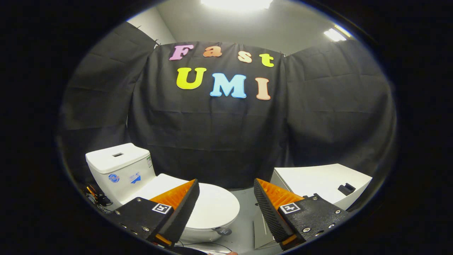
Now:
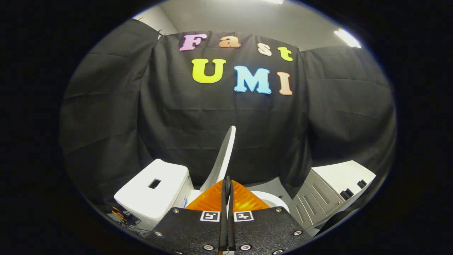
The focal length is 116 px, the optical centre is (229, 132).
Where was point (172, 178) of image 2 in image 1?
[131, 154]
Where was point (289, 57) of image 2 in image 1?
[270, 63]
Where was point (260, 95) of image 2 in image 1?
[235, 99]
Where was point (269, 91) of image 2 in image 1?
[244, 96]
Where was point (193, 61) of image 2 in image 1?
[178, 69]
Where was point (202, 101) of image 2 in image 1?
[181, 104]
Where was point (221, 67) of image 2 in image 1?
[201, 74]
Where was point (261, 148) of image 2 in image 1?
[235, 152]
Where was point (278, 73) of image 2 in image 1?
[256, 78]
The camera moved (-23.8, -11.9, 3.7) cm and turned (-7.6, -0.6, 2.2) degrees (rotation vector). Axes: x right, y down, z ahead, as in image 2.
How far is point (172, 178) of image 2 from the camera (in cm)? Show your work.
Same point in image 1: (131, 154)
Lens distortion: too large to triangulate
Estimated depth ≈ 37.0 cm
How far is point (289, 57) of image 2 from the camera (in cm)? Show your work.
Same point in image 1: (270, 63)
Lens distortion: too large to triangulate
Estimated depth ≈ 103.0 cm
